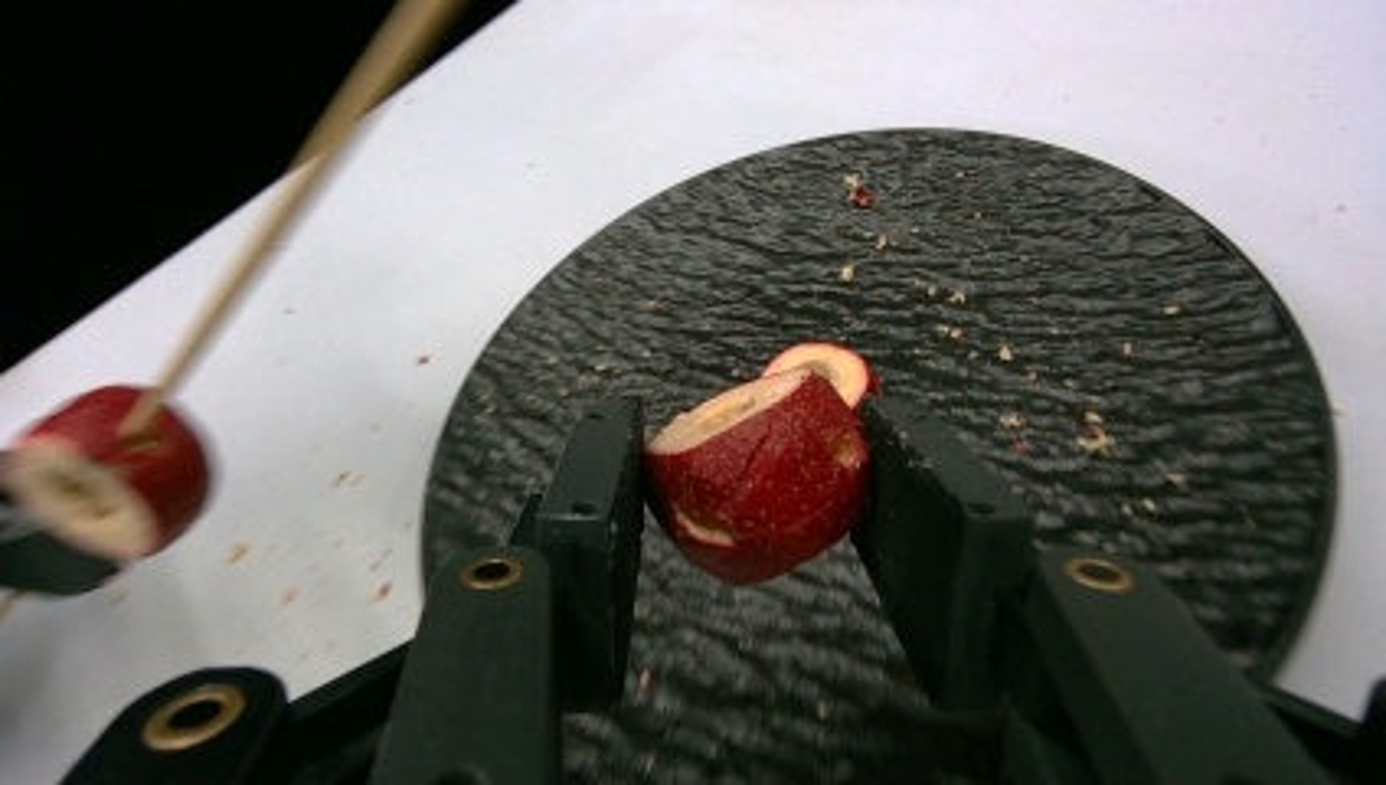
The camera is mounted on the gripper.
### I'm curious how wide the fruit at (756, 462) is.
3 cm

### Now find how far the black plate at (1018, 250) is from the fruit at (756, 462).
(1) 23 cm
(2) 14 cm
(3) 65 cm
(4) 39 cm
(2)

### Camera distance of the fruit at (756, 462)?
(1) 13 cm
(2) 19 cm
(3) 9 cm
(3)

